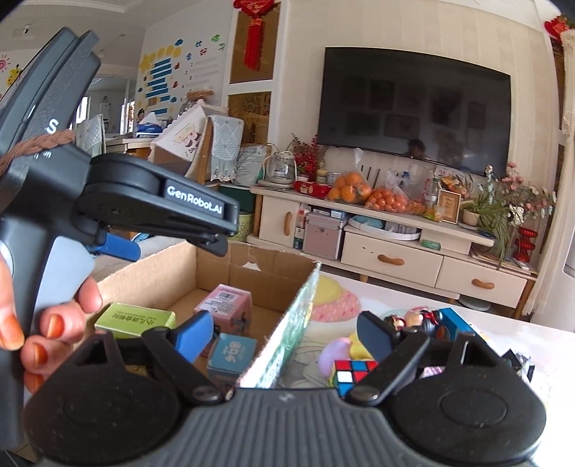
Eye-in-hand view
**distance pixel <316, 306> and the pink toy box at <223, 305>
I need it in inches. No need to be exact. Just the number. If something is missing from the image, reply "unknown".**
7

**Locate the open cardboard box and estimate the distance from the camera (inches). If something is missing from the image, reply "unknown".**
<248, 259>, 15 inches

